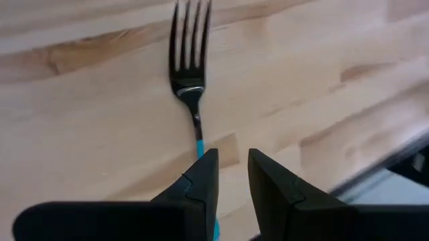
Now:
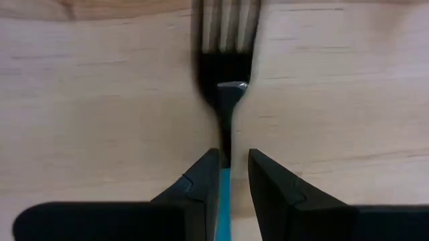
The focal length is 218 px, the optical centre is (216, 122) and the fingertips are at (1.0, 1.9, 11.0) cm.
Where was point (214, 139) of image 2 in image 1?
[190, 127]
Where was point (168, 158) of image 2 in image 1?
[152, 146]
